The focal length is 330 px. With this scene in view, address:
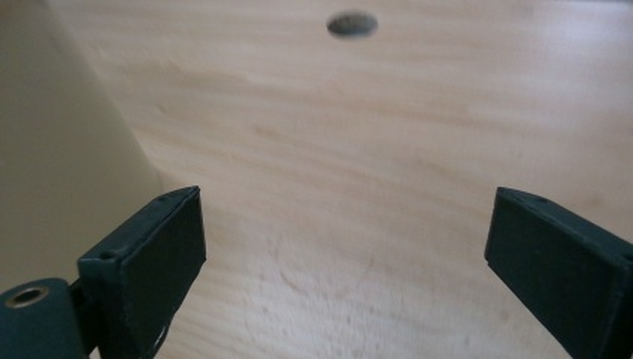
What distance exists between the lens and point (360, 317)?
0.15 meters

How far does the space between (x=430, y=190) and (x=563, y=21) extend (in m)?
0.23

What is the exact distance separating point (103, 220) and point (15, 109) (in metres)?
0.06

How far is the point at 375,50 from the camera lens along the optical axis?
11.25 inches

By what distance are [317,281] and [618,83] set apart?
0.26 m

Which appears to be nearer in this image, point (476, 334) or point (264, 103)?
point (476, 334)

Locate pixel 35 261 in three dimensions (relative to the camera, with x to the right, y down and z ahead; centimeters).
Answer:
(-11.4, 3.3, 13.1)

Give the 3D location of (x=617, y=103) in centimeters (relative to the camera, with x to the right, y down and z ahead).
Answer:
(20.6, -5.2, 21.9)

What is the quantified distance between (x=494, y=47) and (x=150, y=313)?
1.020 feet

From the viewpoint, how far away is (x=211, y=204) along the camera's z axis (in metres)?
0.20

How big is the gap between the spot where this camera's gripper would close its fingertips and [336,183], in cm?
9.0

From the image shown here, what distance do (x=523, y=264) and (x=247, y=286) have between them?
12.9cm

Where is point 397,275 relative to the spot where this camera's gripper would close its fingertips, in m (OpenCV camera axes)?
(0.033, 0.040, 0.052)

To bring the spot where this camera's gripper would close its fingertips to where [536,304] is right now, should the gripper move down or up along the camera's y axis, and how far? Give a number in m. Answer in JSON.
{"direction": "down", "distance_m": 0.021}

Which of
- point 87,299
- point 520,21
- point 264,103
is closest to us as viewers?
point 87,299

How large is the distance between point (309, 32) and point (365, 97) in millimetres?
113

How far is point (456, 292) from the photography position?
0.517 feet

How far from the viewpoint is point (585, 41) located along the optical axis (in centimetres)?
26.4

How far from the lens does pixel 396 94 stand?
0.809 ft

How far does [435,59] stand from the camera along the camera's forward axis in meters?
0.27

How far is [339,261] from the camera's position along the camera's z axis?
17.2 centimetres

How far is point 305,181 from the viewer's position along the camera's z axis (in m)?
0.20

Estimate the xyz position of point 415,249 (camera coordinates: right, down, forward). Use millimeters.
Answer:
(54, 37, 172)

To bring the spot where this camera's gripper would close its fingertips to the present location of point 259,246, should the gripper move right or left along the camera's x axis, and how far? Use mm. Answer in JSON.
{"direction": "left", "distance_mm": 40}

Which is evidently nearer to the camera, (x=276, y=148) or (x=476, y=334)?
(x=476, y=334)

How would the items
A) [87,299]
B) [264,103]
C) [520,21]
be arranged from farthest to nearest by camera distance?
1. [520,21]
2. [264,103]
3. [87,299]
